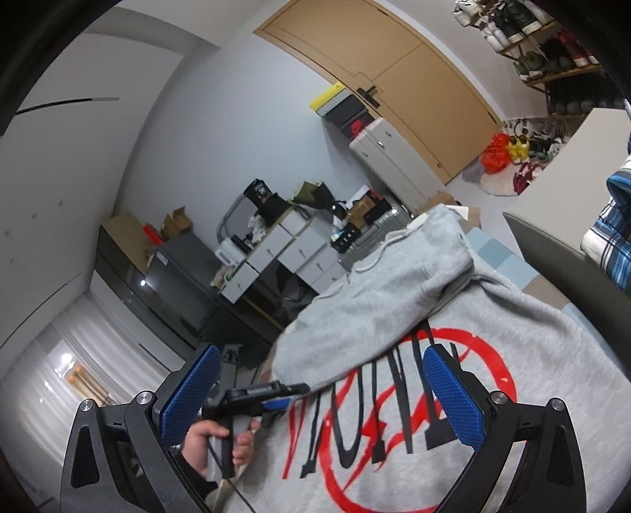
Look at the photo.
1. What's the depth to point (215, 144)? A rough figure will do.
about 1.7 m
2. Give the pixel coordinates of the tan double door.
(398, 75)
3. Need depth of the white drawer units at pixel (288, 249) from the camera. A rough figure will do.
about 1.6 m
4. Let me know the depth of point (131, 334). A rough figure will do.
about 2.4 m
